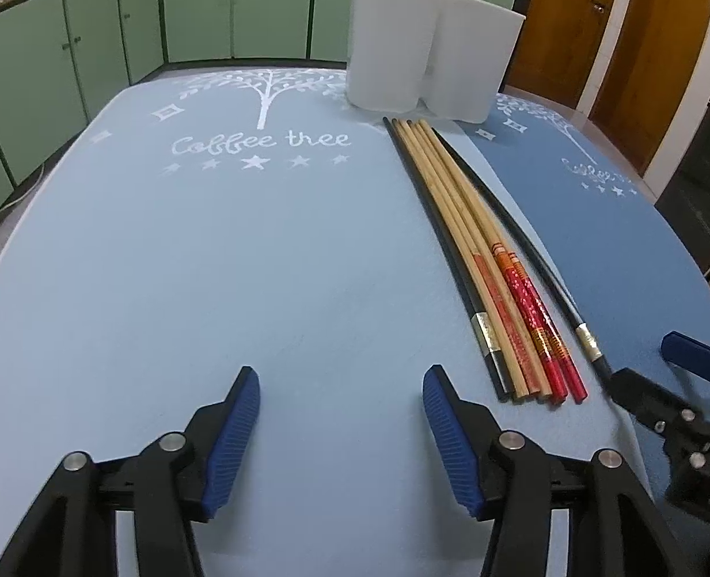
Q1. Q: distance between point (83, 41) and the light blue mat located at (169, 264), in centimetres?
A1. 166.7 cm.

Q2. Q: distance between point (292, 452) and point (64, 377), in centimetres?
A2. 10.4 cm.

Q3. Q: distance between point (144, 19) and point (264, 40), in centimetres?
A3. 74.3 cm.

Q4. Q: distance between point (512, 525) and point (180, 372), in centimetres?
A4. 12.3 cm.

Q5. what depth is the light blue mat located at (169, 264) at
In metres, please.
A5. 0.155 m.

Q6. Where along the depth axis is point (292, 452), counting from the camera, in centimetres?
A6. 11.2 cm.

